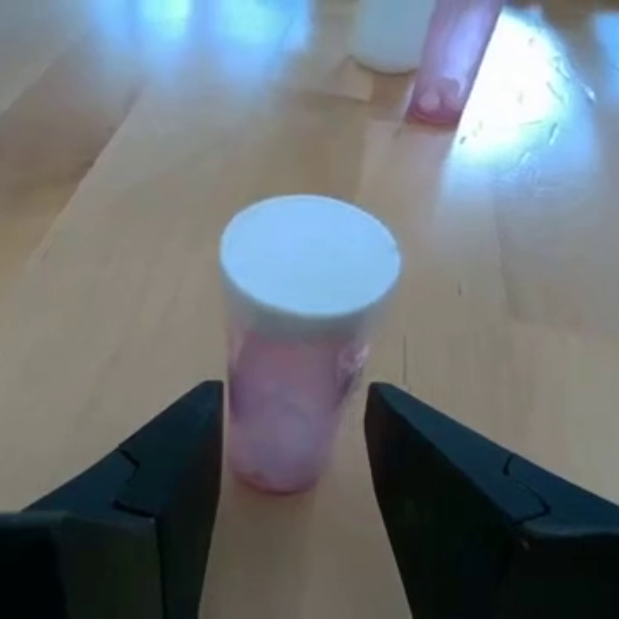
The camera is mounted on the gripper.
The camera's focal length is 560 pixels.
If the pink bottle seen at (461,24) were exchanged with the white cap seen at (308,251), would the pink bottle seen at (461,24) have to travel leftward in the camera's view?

yes

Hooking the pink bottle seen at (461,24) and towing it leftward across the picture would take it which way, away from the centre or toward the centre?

toward the centre

